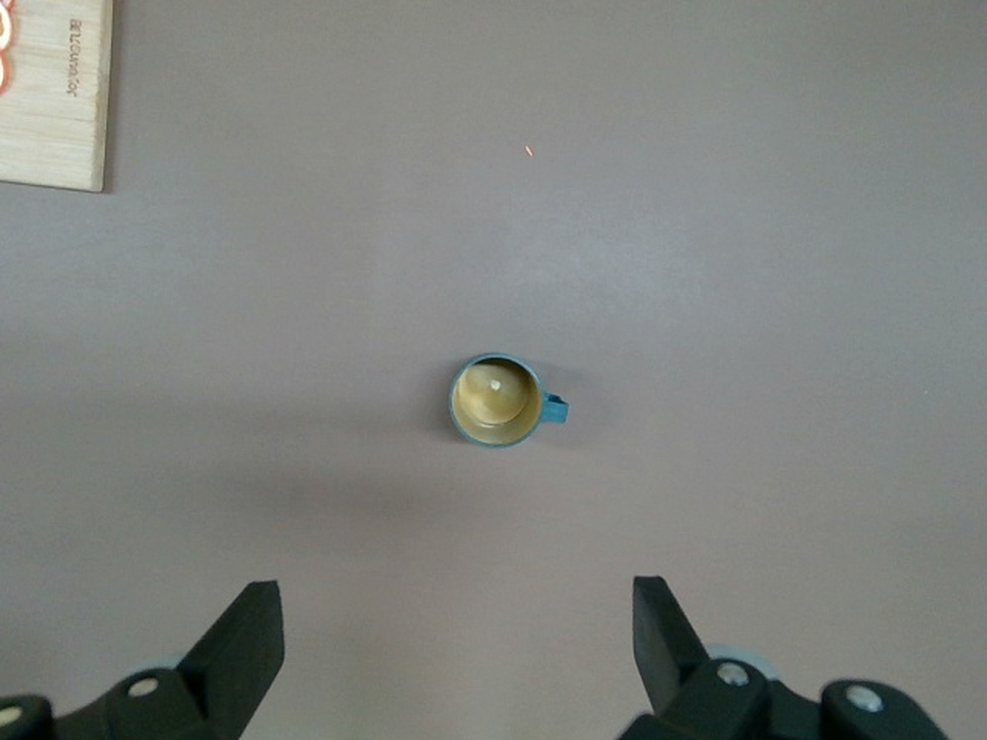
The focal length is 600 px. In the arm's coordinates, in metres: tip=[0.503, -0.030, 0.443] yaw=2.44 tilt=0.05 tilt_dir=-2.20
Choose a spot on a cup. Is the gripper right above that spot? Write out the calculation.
Cup: at (498, 400)
Where the gripper would land: (484, 402)
Error right in the image: about 0.014 m
Error up in the image: about 0.003 m
Image right, in the arm's axes = (cos(yaw), sin(yaw)) = (cos(2.44), sin(2.44)) = (-0.764, 0.645)
Image up, in the arm's axes = (-sin(yaw), cos(yaw)) = (-0.645, -0.764)
Move = error right * image right + error up * image up = 0.014 * (-0.764, 0.645) + 0.003 * (-0.645, -0.764) = (-0.013, 0.007) m
Goal = tip + move = (0.503, -0.030) + (-0.013, 0.007) = (0.490, -0.023) m
Distance to move = sqrt((-0.013)^2 + 0.007^2) = 0.015 m
Lined up (within 0.02 m)? 0.015 < 0.02, so yes
